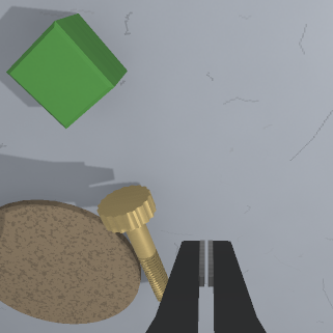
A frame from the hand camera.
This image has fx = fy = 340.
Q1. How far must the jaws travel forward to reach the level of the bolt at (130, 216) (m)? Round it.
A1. 0.03 m

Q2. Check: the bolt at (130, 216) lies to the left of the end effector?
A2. Yes

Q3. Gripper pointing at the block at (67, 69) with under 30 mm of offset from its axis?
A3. No

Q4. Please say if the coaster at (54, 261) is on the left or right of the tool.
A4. Left

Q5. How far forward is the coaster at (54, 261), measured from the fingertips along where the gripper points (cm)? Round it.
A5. 5 cm

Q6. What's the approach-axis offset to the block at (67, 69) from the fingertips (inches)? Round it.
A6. 1 in

